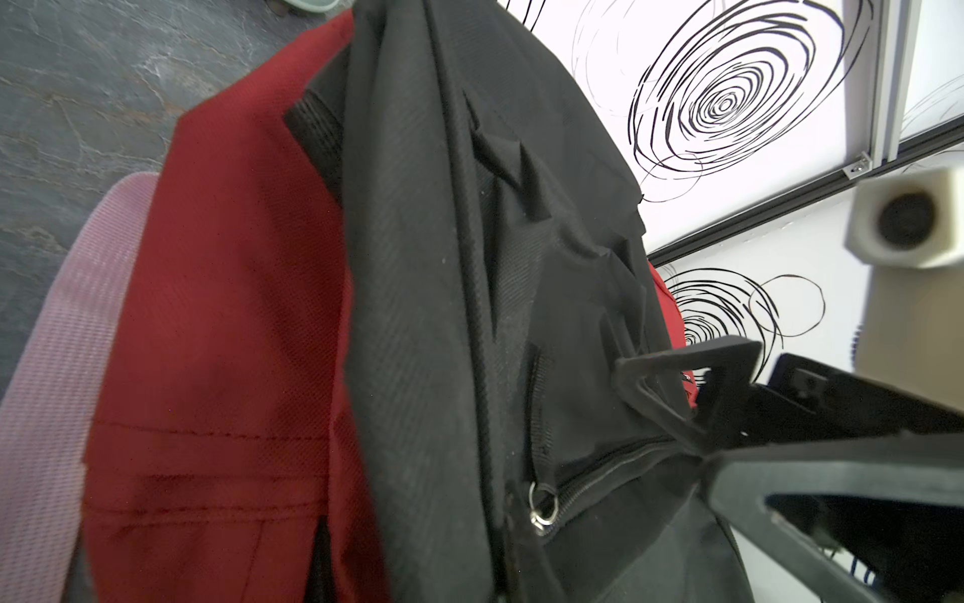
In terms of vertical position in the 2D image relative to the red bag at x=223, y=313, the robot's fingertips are further down.
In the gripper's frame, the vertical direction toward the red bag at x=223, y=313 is up.
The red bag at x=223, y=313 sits 9.1 cm from the gripper's fingertips.
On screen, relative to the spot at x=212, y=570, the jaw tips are higher.
